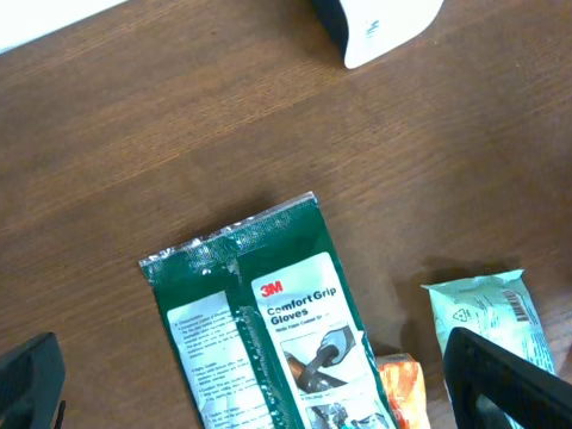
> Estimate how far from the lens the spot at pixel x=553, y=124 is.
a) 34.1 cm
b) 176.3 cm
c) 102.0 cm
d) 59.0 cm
a
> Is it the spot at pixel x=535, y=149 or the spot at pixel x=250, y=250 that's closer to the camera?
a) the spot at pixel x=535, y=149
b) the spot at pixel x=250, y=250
b
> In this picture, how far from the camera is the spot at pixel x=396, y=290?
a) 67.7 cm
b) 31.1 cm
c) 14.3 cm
b
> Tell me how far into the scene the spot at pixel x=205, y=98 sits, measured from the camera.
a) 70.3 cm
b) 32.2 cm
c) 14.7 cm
b
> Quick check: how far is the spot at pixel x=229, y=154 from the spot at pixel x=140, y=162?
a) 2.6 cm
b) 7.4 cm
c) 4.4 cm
b
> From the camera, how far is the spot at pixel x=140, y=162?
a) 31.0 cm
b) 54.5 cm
a
